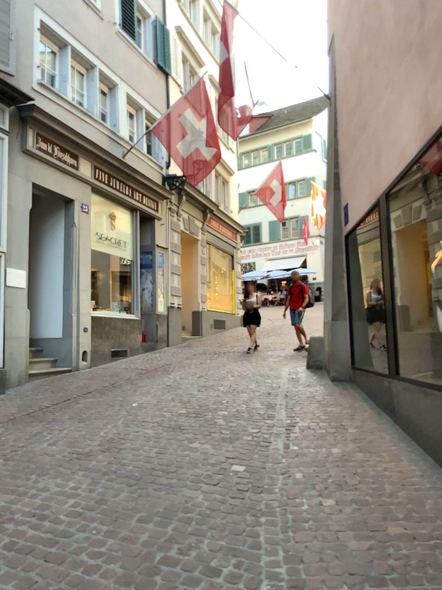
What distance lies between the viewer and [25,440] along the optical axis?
4.13 metres

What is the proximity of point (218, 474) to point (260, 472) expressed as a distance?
30 centimetres

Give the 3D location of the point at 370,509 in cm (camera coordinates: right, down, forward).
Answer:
(90, 132, 291)

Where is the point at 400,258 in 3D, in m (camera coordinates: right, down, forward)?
(1.74, -0.29, 4.71)

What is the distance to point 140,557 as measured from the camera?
7.90 feet

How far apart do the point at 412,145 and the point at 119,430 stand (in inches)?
139

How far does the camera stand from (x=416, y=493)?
10.2ft

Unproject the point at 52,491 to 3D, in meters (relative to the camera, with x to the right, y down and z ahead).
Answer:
(-1.07, 1.29, 3.12)

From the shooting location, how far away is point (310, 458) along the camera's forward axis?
3758 mm

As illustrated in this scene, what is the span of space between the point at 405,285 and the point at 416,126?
150 cm

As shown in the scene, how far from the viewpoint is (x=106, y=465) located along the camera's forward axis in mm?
3580

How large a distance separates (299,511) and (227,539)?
1.73 ft

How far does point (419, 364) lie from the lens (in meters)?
4.37

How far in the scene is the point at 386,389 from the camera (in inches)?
190

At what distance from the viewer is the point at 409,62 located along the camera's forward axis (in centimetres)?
391

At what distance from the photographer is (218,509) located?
2930 mm

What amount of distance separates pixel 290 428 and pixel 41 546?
102 inches
